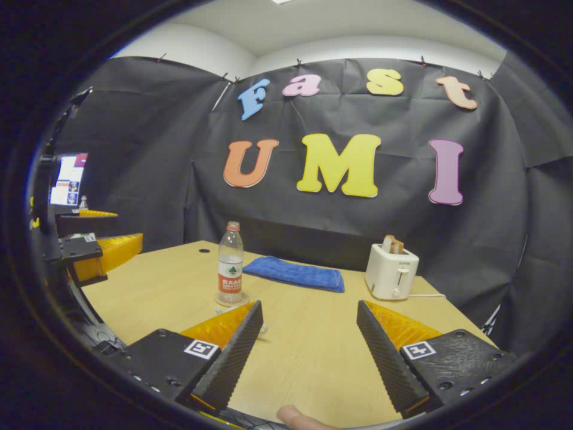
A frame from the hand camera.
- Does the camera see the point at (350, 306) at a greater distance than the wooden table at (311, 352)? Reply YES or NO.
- YES
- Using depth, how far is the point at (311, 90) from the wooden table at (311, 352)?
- 121.8 cm
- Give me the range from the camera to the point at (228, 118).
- 104.0 cm
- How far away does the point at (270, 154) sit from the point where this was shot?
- 94.7 cm
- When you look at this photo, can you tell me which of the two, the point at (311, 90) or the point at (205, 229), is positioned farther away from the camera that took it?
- the point at (205, 229)
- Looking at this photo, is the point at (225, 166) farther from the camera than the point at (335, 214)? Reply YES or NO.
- YES
